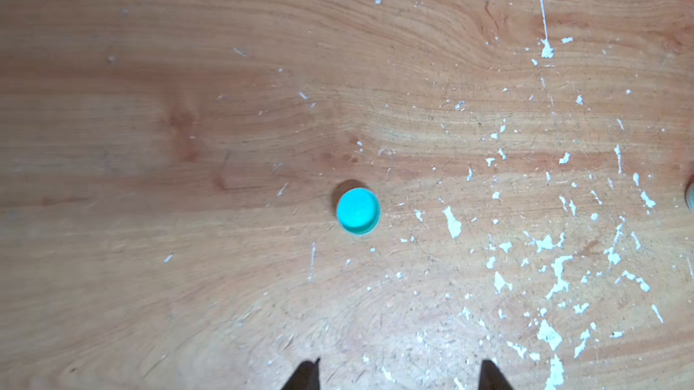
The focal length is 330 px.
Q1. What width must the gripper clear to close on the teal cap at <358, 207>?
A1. 2.6 cm.

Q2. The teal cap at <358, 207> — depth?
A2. 20.1 cm.

